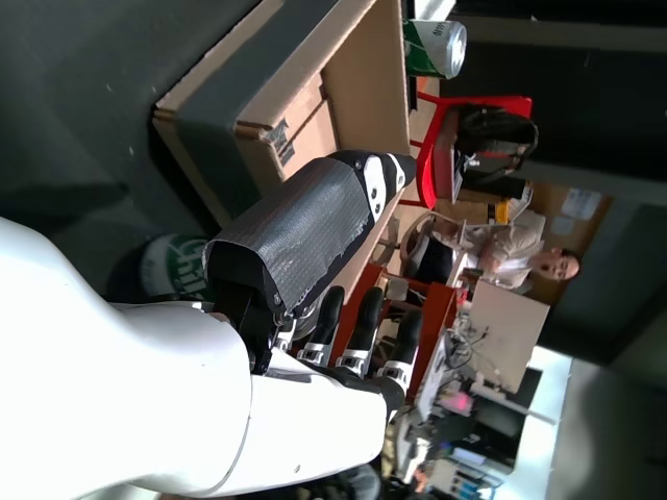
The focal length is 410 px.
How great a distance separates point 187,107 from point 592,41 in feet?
9.932

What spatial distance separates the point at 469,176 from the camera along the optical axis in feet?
7.417

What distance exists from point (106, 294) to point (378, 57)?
0.298 m

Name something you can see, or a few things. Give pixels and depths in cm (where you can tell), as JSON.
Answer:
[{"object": "box", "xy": [301, 95]}, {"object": "green can", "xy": [172, 273], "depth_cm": 27.2}]

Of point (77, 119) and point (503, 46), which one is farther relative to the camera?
point (503, 46)

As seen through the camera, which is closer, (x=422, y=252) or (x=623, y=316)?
(x=422, y=252)

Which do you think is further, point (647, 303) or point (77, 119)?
point (647, 303)

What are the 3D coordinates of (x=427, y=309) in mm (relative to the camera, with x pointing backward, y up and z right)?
(-1430, -200, 316)

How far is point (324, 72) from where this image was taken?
1.355 feet

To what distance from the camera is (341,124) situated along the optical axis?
1.533 feet

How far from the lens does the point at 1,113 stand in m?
0.193

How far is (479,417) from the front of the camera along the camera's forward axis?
2.378m

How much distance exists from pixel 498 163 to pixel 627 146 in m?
1.566

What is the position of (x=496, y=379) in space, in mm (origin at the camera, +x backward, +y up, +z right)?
(-1936, -605, 757)

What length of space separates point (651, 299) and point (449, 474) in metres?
2.941

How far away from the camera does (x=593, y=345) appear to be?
5159mm

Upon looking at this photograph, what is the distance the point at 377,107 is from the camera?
0.422m

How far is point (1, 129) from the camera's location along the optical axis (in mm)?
195
